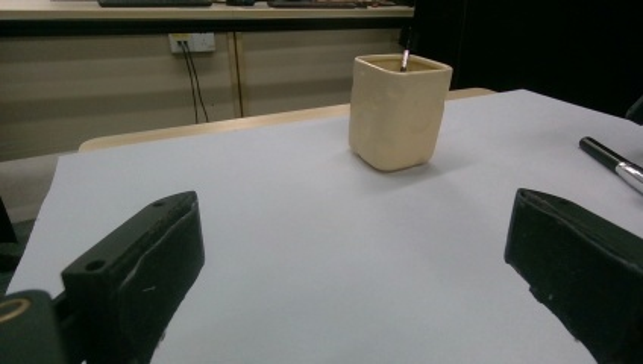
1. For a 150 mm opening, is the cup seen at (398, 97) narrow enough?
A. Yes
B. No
A
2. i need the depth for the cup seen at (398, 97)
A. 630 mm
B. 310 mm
B
